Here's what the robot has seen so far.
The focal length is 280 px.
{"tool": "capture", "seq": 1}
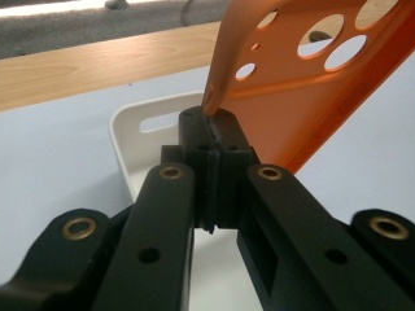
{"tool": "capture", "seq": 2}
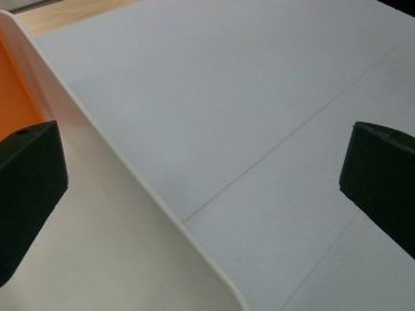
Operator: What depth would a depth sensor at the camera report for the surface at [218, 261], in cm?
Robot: 21.3
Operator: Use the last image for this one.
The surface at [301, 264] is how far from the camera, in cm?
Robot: 22.2
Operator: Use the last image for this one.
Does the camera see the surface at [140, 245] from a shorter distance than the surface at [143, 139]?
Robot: yes
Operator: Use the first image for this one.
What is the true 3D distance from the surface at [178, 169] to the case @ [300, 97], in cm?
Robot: 8.2
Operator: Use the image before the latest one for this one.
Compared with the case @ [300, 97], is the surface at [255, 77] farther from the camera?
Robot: no
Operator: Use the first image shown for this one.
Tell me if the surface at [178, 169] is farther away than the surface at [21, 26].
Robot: no
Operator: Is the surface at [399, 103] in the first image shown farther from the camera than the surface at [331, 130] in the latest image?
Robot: yes
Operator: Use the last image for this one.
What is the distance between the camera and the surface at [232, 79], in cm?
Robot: 33.8
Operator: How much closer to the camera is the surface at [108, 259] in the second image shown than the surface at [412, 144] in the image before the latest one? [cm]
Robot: 20.3
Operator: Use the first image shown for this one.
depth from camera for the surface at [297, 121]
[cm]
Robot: 15.7
